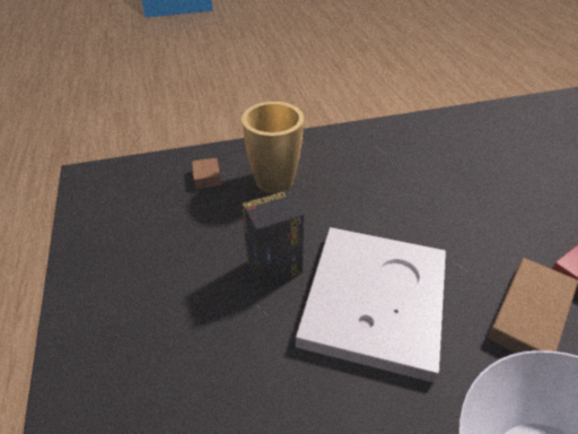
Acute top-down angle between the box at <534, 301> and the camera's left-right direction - 55°
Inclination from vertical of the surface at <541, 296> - 90°
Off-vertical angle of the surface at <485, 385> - 31°
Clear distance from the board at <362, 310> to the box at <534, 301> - 3.7 cm
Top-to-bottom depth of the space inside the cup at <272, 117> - 7.5 cm
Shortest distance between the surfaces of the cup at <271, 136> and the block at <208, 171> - 3.4 cm
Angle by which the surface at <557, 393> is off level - 57°
